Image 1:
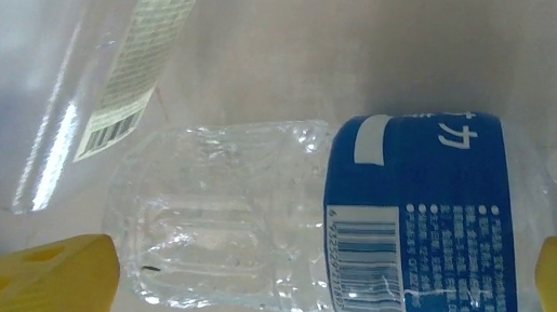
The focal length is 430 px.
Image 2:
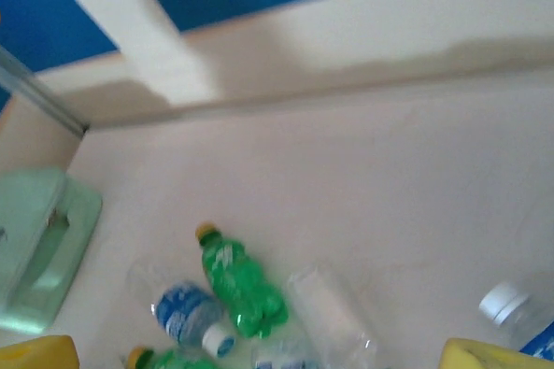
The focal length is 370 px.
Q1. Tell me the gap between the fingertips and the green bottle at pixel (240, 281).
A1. ~0.292 metres

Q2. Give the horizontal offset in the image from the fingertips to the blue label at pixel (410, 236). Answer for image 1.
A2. 0.019 metres right

